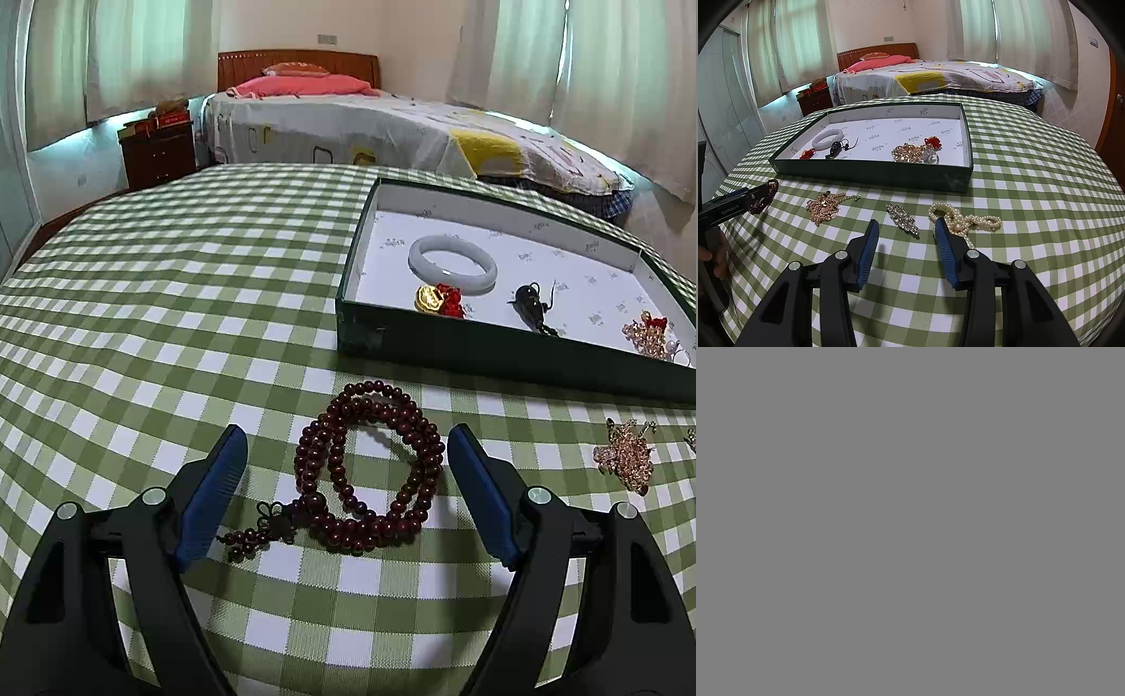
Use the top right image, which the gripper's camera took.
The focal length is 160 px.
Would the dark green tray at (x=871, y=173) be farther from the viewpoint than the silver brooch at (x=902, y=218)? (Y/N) Y
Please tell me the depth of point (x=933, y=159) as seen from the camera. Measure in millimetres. 211 mm
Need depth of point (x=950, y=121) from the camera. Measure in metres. 0.296 m
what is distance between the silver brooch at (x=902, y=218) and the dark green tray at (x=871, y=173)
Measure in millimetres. 61 mm
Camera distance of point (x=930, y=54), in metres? 2.011 m
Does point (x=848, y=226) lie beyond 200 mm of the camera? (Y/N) N
